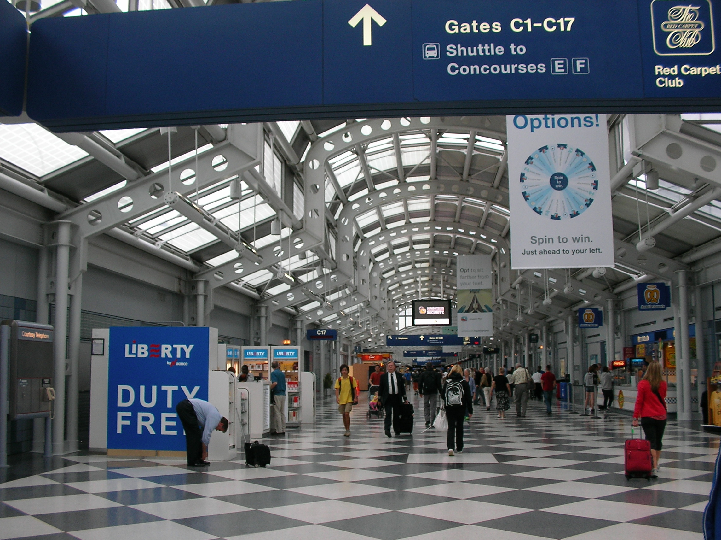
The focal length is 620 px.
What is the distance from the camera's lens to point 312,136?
18.1 m

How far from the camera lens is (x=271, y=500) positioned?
621 cm

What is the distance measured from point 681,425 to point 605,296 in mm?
10991

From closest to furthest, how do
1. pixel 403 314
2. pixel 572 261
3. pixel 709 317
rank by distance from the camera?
pixel 572 261 < pixel 709 317 < pixel 403 314

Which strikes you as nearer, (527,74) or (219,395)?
(527,74)

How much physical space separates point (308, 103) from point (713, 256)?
16154 millimetres

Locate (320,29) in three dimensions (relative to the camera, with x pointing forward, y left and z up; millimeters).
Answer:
(4527, 291, 1753)

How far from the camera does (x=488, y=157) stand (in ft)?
75.4

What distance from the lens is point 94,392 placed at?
35.3ft

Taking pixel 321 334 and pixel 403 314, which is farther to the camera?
pixel 403 314

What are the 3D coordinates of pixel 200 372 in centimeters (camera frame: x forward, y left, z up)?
(977, 251, -162)

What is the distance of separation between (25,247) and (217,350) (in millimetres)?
3924

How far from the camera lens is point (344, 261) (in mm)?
25031

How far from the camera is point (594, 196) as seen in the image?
344 inches

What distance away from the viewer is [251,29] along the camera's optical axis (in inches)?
179

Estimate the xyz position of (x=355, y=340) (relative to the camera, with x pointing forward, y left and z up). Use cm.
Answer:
(5500, 40, -624)

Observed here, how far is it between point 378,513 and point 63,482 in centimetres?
418

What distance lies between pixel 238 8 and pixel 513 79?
206 cm

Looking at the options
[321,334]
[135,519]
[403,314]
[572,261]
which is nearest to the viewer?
[135,519]

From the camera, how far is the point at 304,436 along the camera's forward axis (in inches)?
531

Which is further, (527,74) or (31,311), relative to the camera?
(31,311)

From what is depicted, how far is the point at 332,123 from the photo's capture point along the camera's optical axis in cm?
1773

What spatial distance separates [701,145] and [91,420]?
1166cm
